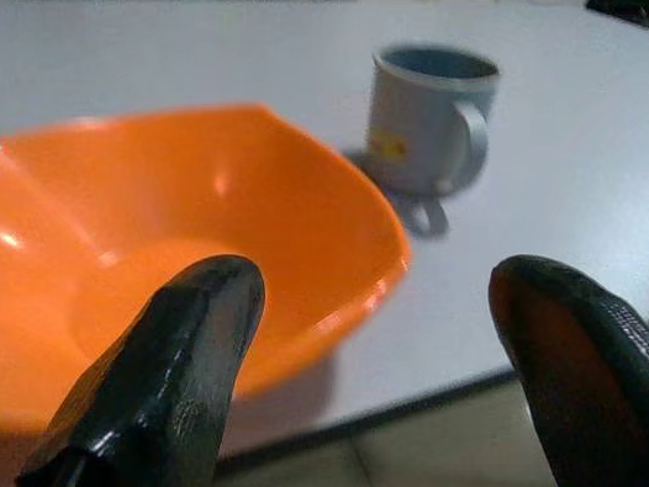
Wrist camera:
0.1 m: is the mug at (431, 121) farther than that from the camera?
Yes
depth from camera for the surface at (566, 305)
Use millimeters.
About 75 mm
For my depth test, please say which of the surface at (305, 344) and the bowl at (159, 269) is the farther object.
The bowl at (159, 269)
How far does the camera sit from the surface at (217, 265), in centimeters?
About 9.1 cm
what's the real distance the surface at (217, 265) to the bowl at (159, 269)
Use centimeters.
About 15.7 cm
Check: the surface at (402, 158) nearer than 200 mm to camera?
No
